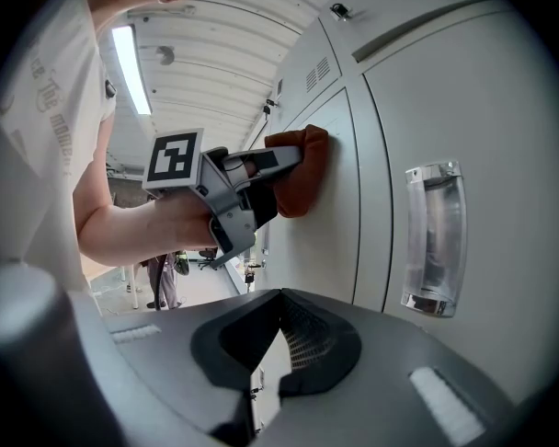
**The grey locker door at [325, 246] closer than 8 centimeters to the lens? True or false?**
False

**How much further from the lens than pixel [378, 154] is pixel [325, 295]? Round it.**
The gap is 5 centimeters.

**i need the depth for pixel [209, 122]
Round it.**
Roughly 187 centimeters.

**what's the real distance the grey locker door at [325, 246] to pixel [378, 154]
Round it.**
Looks like 12 centimeters.

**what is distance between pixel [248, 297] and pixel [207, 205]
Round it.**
That's roughly 9 centimeters.

